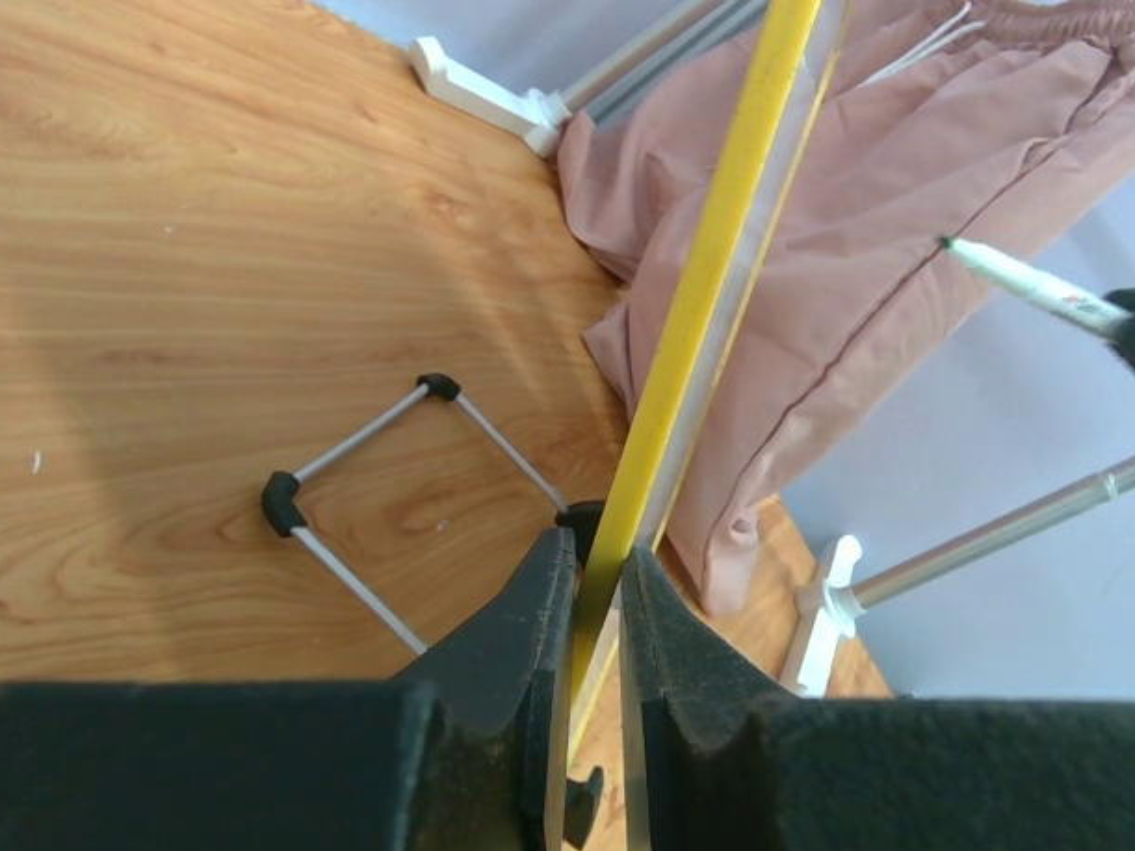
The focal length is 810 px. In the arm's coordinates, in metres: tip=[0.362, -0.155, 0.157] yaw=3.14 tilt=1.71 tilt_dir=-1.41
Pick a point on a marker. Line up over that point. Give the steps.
Marker: at (1011, 274)
Where the gripper would land: (597, 554)
Offset right in the image ≈ 0.076 m
Offset up in the image ≈ 0.113 m
Image right, in the arm's axes = (cos(yaw), sin(yaw)) = (cos(3.14), sin(3.14)) = (-1.000, 0.002)
Image up, in the arm's axes = (-sin(yaw), cos(yaw)) = (-0.002, -1.000)
Move = offset right × image right + offset up × image up = 0.076 × (-1.000, 0.002) + 0.113 × (-0.002, -1.000) = (-0.076, -0.113) m
Target = tip + move = (0.362, -0.155) + (-0.076, -0.113) = (0.286, -0.268) m
Length of the move = √((-0.076)² + (-0.113)²) = 0.136 m
Lined up before moving (within 0.02 m)? 0.136 ≥ 0.02, so no
